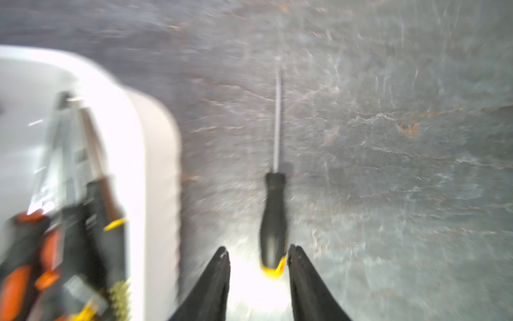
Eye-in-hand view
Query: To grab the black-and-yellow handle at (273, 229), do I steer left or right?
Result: Right, as far as I can tell.
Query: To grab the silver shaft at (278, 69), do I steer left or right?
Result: Right, as far as I can tell.
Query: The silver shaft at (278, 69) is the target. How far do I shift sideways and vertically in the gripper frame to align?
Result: Aligning the claw with the silver shaft at (278, 69) in the gripper frame takes 2.2 centimetres to the right and 8.0 centimetres up.
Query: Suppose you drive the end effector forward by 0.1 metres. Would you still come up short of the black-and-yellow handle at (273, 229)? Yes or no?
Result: No.
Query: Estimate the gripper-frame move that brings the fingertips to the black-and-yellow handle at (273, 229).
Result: It's 1.4 centimetres to the right, 3.7 centimetres down and 5.4 centimetres forward in the gripper's frame.
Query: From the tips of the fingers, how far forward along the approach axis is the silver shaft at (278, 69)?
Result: About 15.4 centimetres.
